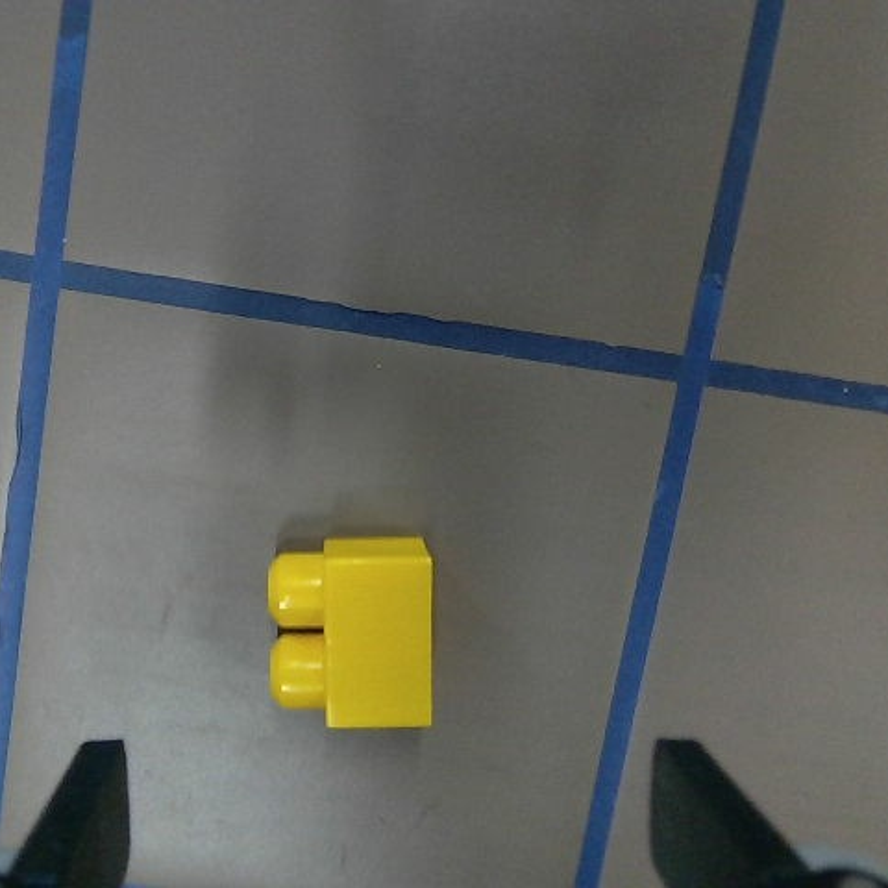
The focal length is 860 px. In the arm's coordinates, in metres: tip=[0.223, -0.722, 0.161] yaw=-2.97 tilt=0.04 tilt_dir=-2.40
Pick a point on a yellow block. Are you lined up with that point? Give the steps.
Yellow block: at (350, 600)
Going straight down, the gripper lands at: (356, 580)
Gap right in the picture ≈ -0.002 m
Gap up in the picture ≈ -0.007 m
Picture right, in the arm's axes = (cos(yaw), sin(yaw)) = (cos(-2.97), sin(-2.97)) = (-0.985, -0.171)
Picture up, in the arm's axes = (-sin(yaw), cos(yaw)) = (0.171, -0.985)
Move = gap right × picture right + gap up × picture up = -0.002 × (-0.985, -0.171) + (-0.007) × (0.171, -0.985) = (0.001, 0.007) m
New position = tip + move = (0.223, -0.722) + (0.001, 0.007) = (0.224, -0.715) m
Distance to move = √(0.001² + 0.007²) = 0.007 m
Lined up (within 0.02 m)? 0.007 < 0.02, so yes
